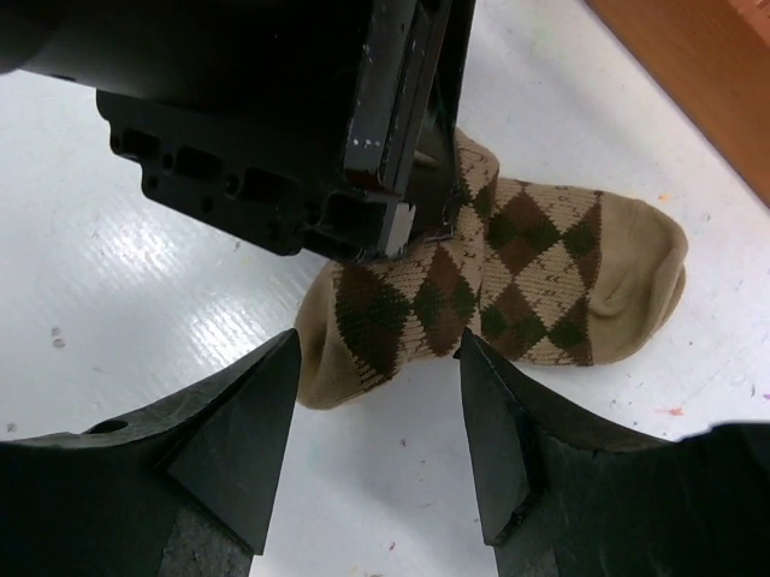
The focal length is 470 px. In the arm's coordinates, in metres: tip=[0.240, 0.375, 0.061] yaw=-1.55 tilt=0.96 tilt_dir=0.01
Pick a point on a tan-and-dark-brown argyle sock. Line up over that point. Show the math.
Tan-and-dark-brown argyle sock: at (566, 275)
Going straight down, the gripper lands at: (378, 344)
Gap right in the image ≈ 0.073 m
Gap up in the image ≈ 0.025 m
Image right, in the arm's axes = (cos(yaw), sin(yaw)) = (cos(-1.55), sin(-1.55)) = (0.021, -1.000)
Image up, in the arm's axes = (-sin(yaw), cos(yaw)) = (1.000, 0.021)
Move = gap right * image right + gap up * image up = 0.073 * (0.021, -1.000) + 0.025 * (1.000, 0.021) = (0.027, -0.072) m
Goal = tip + move = (0.240, 0.375) + (0.027, -0.072) = (0.267, 0.303) m
Distance to move = sqrt(0.027^2 + (-0.072)^2) = 0.077 m
Lined up before the move (within 0.02 m)? 0.077 >= 0.02, so no
